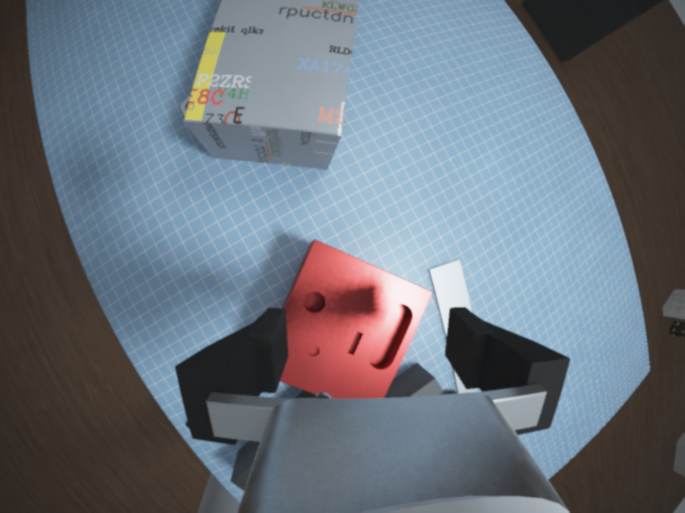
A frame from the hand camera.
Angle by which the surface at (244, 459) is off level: 90°
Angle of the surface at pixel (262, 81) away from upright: 90°
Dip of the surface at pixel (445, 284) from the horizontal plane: 0°
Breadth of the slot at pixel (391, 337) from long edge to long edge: 2 centimeters
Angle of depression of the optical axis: 82°
